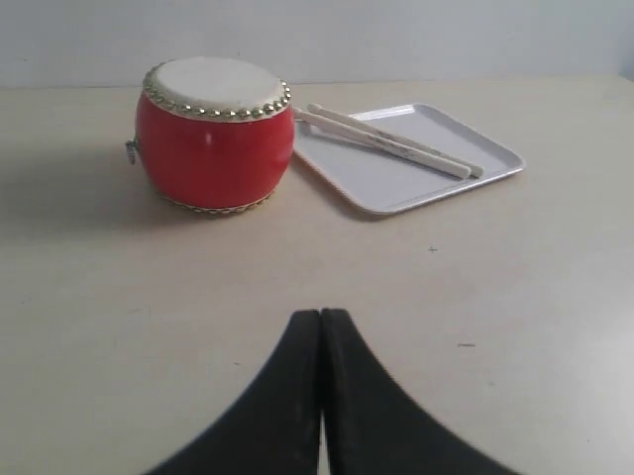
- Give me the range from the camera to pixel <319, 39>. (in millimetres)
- around 684mm
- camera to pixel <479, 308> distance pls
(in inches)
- around 15.1in
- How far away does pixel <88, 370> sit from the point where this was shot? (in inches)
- around 11.6in
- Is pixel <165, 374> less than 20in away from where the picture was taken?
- yes
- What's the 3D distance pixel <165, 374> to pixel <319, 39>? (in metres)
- around 0.525m
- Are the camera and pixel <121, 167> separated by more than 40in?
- no
